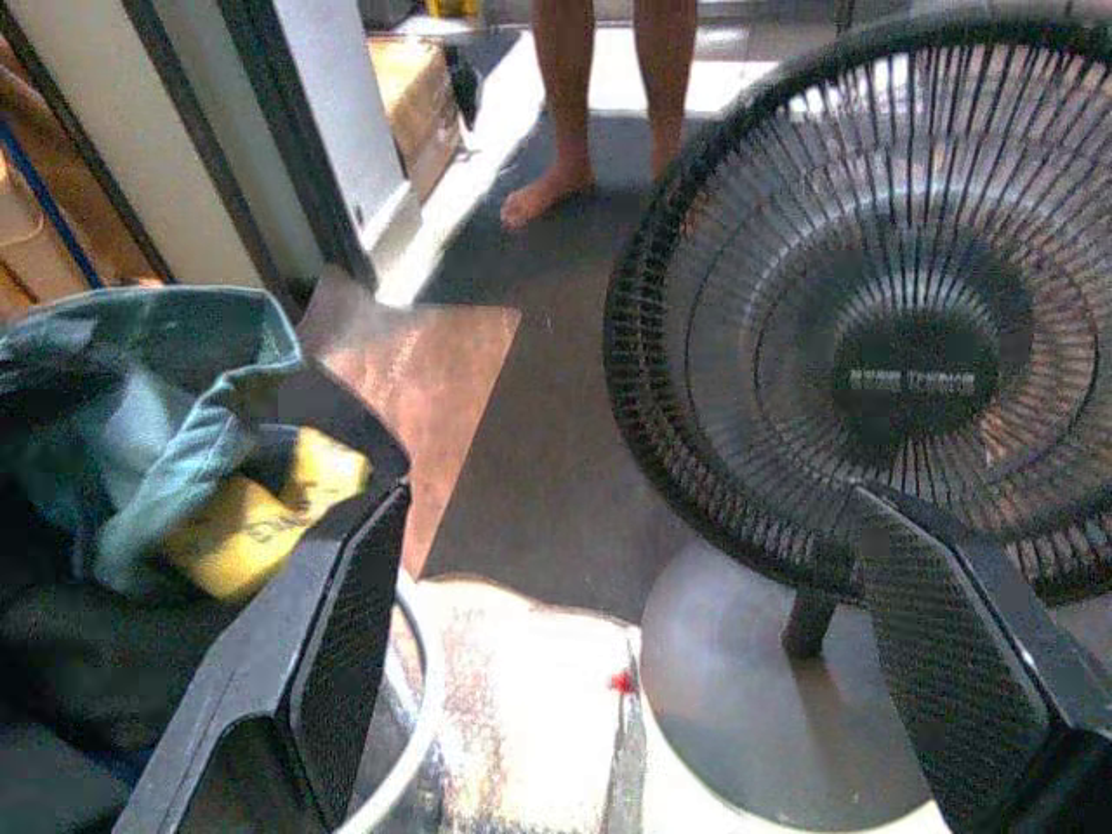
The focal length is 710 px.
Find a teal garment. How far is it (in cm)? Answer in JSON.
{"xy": [132, 390], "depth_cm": 23.1}
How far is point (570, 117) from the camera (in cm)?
123.5
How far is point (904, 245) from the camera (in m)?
0.343
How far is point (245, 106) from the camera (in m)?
0.950
